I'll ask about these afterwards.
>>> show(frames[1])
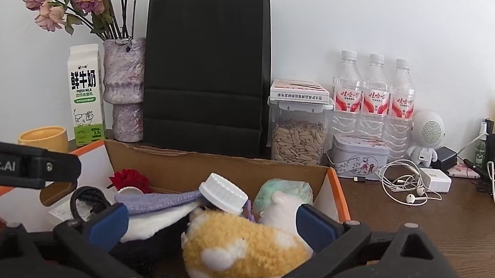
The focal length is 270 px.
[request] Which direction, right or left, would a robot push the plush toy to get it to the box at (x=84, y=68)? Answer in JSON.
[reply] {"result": "left"}
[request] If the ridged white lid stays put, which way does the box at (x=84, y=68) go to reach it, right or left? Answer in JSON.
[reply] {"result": "right"}
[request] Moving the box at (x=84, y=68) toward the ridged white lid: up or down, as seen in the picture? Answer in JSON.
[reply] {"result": "down"}
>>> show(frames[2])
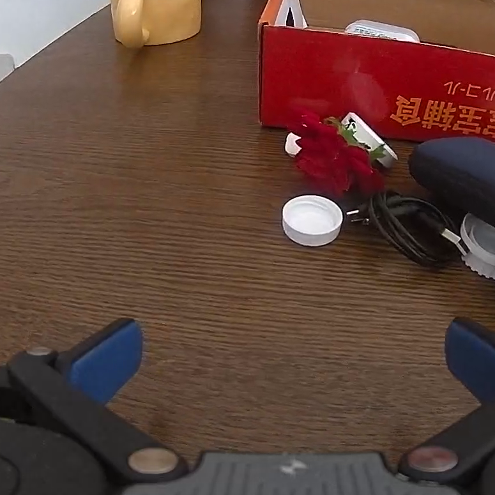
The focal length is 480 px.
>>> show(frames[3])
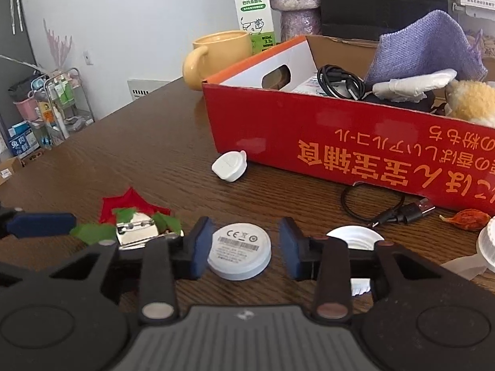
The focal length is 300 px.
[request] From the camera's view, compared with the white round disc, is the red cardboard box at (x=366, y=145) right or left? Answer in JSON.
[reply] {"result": "right"}
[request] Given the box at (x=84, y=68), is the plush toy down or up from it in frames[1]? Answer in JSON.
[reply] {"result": "down"}
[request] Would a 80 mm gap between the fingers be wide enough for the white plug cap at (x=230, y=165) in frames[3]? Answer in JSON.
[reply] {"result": true}
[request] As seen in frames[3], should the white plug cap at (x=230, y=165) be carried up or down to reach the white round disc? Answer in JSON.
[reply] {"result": "down"}
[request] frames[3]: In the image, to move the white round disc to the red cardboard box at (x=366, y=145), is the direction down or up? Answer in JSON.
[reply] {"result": "up"}
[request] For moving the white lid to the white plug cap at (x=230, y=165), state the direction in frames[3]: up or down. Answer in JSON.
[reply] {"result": "up"}
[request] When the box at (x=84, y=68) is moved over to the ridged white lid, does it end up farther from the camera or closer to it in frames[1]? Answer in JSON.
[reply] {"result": "closer"}
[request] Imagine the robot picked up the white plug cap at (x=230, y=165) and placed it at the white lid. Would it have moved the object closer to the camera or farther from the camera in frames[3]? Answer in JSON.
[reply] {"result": "closer"}
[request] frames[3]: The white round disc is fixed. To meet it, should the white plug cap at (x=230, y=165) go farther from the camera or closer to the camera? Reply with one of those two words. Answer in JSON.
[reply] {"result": "closer"}
